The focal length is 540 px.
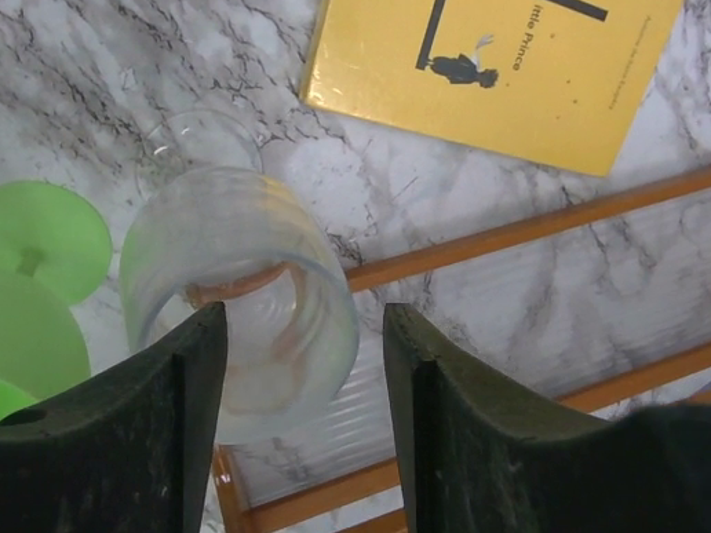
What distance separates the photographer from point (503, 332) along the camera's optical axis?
1.352 feet

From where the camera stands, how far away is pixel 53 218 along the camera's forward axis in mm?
272

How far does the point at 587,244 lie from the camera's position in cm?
40.3

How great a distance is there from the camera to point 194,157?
286mm

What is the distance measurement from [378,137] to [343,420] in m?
0.20

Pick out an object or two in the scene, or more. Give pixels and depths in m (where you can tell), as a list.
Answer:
- clear wine glass (237, 289)
- yellow book (500, 35): 0.298 m

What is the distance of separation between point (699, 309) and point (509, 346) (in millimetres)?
186

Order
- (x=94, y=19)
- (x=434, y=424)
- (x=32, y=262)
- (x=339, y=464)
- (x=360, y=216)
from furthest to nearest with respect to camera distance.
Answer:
1. (x=339, y=464)
2. (x=360, y=216)
3. (x=32, y=262)
4. (x=94, y=19)
5. (x=434, y=424)

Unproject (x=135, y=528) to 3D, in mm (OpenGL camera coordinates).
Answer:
(-31, -37, -75)

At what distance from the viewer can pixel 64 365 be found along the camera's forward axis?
15.8cm

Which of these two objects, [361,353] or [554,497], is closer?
[554,497]

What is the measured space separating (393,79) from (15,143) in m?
0.20

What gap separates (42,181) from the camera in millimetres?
266

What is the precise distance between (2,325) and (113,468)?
4.47 inches

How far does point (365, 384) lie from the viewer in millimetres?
388

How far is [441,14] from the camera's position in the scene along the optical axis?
28.3cm

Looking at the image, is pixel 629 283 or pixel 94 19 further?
pixel 629 283

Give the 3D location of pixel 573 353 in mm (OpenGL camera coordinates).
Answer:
(175, -69, -445)
